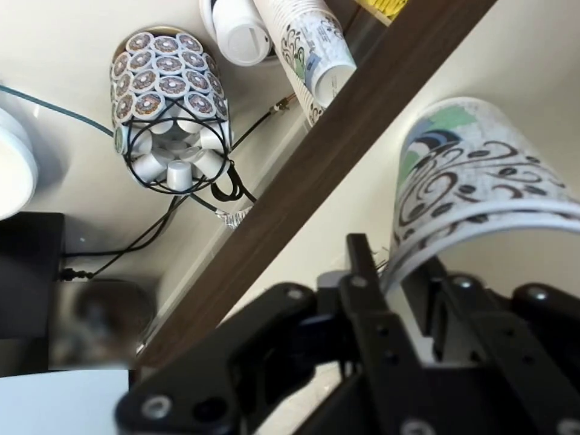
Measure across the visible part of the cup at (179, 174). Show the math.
True span ≈ 5.3 cm
Edges: (179, 160), (179, 191)
Span in pixels = 191 − 160 = 31 px
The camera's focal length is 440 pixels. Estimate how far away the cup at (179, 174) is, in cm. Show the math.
Depth = focal length × true span / span in pixels = 440 × 5.3 / 31 = 75.2 cm
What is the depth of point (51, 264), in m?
0.923
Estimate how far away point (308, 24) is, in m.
0.540
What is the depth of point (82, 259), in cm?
113.5
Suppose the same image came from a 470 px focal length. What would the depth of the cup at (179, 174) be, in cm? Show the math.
Depth = focal length × true span / span in pixels = 470 × 5.3 / 31 = 80.4 cm
